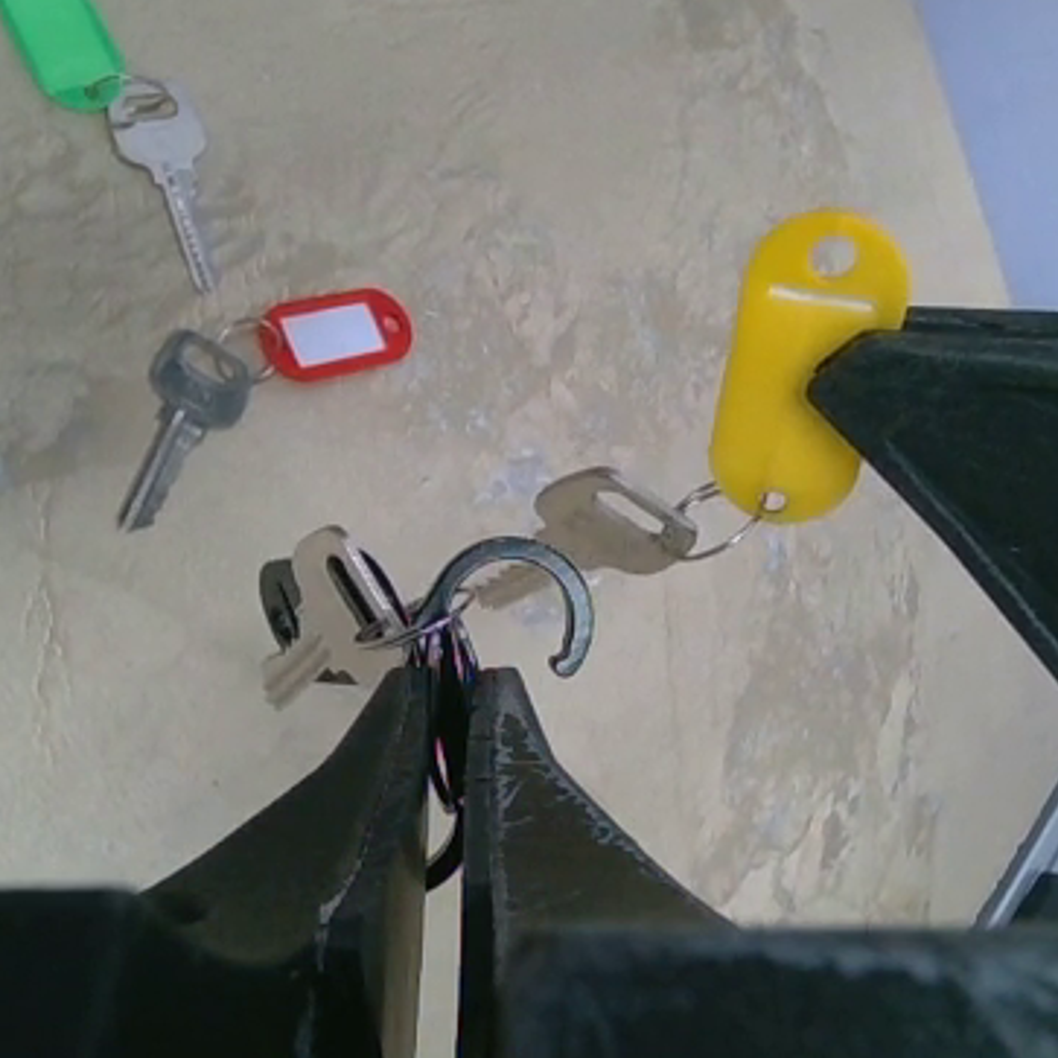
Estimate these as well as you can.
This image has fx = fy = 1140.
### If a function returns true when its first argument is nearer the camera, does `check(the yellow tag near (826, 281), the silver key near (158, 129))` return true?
yes

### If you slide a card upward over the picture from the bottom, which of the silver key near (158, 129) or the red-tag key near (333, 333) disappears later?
the silver key

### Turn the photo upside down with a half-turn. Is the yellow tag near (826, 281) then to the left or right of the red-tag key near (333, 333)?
left

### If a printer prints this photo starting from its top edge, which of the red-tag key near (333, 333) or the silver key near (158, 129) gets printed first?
the silver key

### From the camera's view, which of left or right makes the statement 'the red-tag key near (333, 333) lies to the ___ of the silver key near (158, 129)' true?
right

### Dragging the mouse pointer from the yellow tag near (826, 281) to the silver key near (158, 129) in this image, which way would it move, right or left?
left

